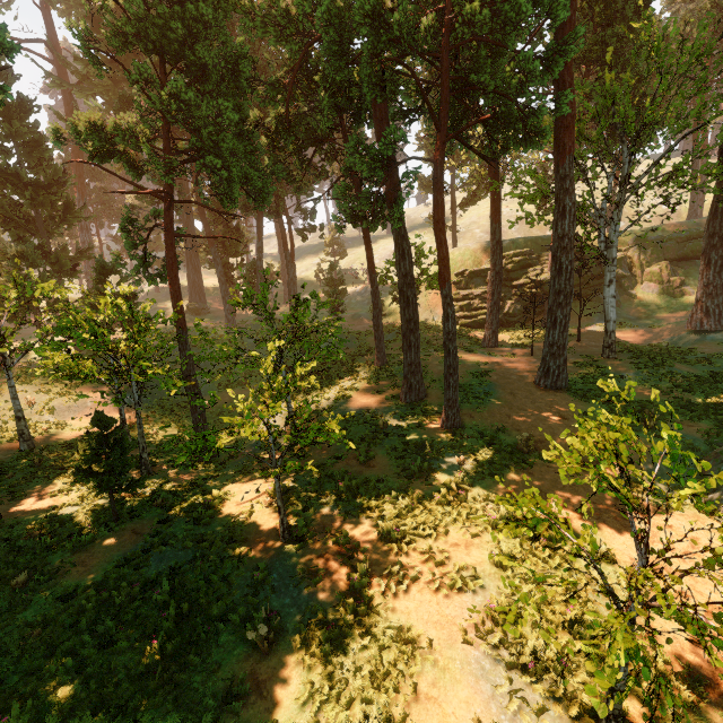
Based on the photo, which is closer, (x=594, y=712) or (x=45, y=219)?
(x=594, y=712)

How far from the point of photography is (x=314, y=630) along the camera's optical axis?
7.45 meters

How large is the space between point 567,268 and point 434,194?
7534 millimetres

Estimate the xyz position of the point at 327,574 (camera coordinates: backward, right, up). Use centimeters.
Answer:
(-890, -85, -524)

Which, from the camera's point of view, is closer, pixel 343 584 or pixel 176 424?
pixel 343 584

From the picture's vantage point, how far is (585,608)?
25.0 ft

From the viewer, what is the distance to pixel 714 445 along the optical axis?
1276cm

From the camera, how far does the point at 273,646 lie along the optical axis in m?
7.15

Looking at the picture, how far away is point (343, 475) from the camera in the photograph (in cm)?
1303

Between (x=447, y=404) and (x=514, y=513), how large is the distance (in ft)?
18.2

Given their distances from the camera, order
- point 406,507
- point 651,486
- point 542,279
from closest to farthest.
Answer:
point 651,486, point 406,507, point 542,279

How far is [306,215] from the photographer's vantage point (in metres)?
36.7

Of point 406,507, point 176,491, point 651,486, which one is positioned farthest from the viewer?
point 176,491

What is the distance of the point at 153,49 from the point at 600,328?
1358 inches

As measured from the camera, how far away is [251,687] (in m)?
6.60

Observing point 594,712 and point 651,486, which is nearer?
point 651,486

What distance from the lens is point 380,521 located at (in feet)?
33.0

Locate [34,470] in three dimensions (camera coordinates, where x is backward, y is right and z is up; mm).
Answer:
(-15781, -14277, -4759)

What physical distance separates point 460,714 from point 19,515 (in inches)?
586

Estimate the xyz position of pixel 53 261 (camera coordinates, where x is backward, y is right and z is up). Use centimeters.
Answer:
(-2853, -2430, 789)

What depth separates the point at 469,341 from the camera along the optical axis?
29.1 metres

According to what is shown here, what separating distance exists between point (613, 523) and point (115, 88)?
165 feet

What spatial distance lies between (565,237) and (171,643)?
1939cm
